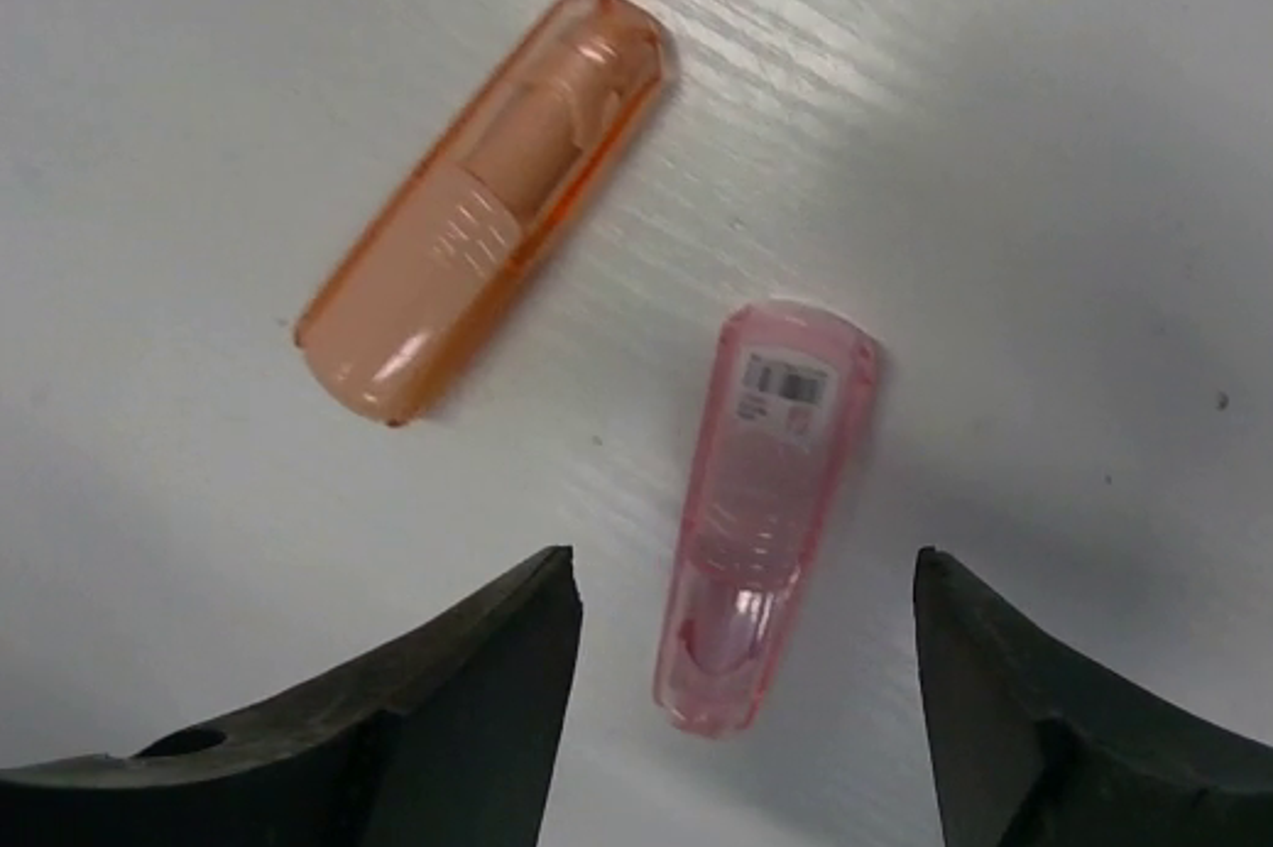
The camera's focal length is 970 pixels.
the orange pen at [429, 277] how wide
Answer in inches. 1.0in
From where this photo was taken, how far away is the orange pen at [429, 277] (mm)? 162mm
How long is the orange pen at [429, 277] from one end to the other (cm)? 8.5cm
